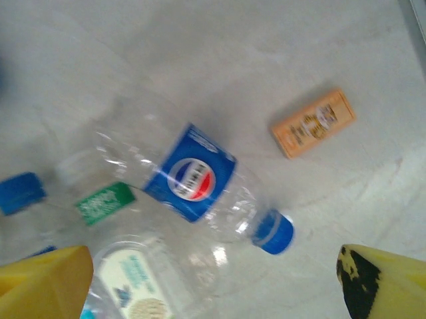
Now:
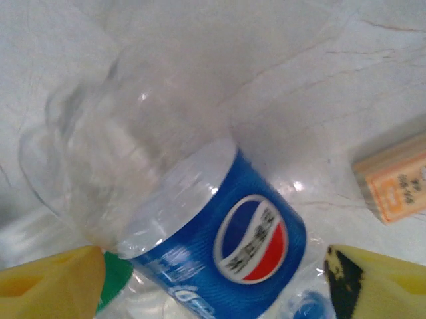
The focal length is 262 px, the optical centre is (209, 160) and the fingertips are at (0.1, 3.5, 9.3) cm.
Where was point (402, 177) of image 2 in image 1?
[291, 126]
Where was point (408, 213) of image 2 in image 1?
[300, 149]
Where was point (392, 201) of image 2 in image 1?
[289, 142]
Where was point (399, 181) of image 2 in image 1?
[290, 129]
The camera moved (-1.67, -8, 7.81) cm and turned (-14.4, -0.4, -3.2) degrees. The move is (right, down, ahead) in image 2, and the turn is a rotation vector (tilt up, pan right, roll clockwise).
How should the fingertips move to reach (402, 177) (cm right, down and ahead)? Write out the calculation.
Same point in image 1: (291, 126)
Lens distortion: small
Corrected for the turn = (291, 126) rotated by (14.4, 0.4, 3.2) degrees = (302, 60)
Disparity in y = 60 - 177 = -117 px
Pixels from centre = 60 - 160 = -100 px
Depth = (focal length * move down - pixels from centre * move ahead) / disparity = (262 * (-8) - (-100) * 7.81) / (-117) = (-2096 - (-781)) / (-117) = -1315 / (-117) = 11.2 cm
Right of the camera = (x - centre x) * depth / focal length = (402 - 209) * 11.2 / 262 = 8.3 cm
Down from the camera = (y - centre y) * depth / focal length = (177 - 160) * 11.2 / 262 = 0.7 cm
Offset = (right, down, depth) - fingertips = (8.3, 0.7, 11.2) - (0.1, 3.5, 9.3) = (8.2, -2.8, 1.9) cm
If I closed now, would that point be between the fingertips? no
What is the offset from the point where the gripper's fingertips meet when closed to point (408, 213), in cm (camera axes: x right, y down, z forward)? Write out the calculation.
Same point in image 1: (300, 149)
Lens distortion: small
Corrected for the turn = (300, 149) rotated by (14.4, 0.4, 3.2) degrees = (308, 86)
Disparity in y = 86 - 213 = -127 px
Pixels from centre = 86 - 160 = -74 px
Depth = (focal length * move down - pixels from centre * move ahead) / disparity = (262 * (-8) - (-74) * 7.81) / (-127) = (-2096 - (-577.94)) / (-127) = -1518.06 / (-127) = 12.0 cm
Right of the camera = (x - centre x) * depth / focal length = (408 - 209) * 12.0 / 262 = 9.1 cm
Down from the camera = (y - centre y) * depth / focal length = (213 - 160) * 12.0 / 262 = 2.4 cm
Offset = (right, down, depth) - fingertips = (9.1, 2.4, 12.0) - (0.1, 3.5, 9.3) = (9.0, -1.1, 2.7) cm
If I closed now, would that point be between the fingertips? no
